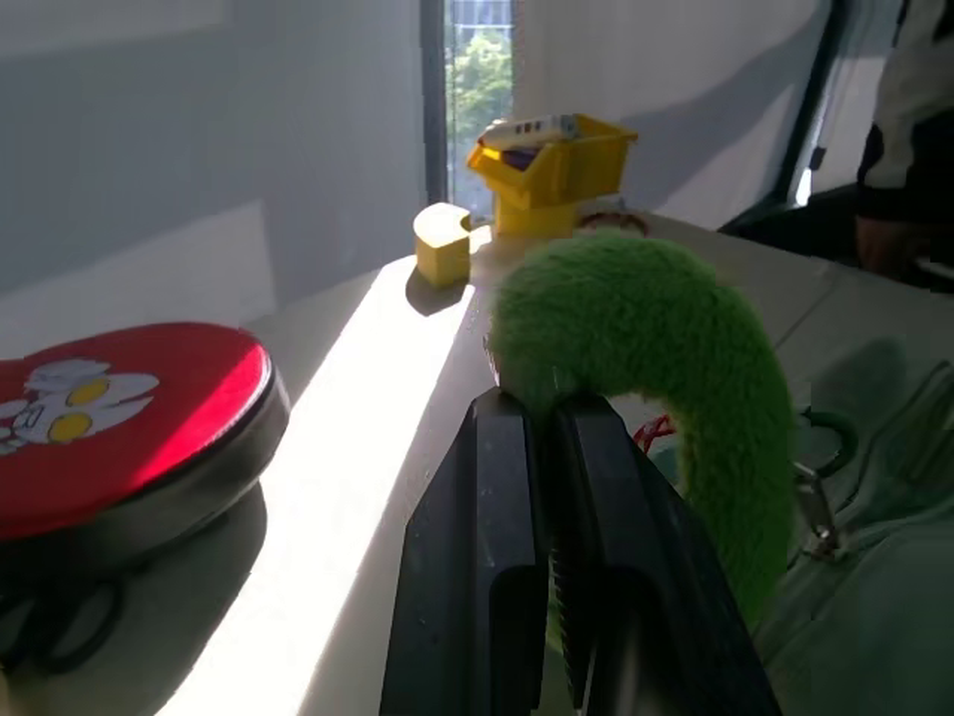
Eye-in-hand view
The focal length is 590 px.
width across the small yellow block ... 53 mm
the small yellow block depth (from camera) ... 604 mm
